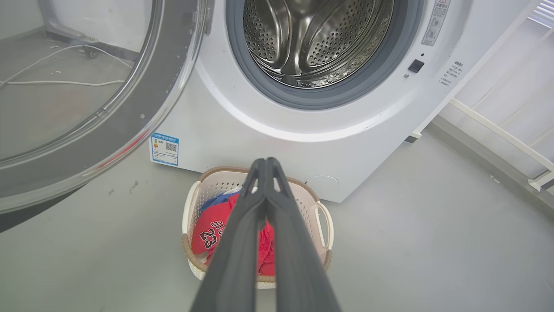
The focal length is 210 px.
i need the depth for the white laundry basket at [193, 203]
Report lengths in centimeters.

Approximately 42.6 centimeters.

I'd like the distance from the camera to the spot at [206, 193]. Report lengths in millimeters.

The spot at [206, 193] sits about 509 millimeters away.

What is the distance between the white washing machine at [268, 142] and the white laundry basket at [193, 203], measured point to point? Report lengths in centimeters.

Looks like 21.8 centimeters.

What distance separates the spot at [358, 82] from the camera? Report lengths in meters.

The camera is 0.448 meters from the spot at [358, 82].

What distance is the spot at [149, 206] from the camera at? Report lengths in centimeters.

The depth is 54.0 centimeters.

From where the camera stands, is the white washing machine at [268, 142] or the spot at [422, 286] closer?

The white washing machine at [268, 142], it seems.

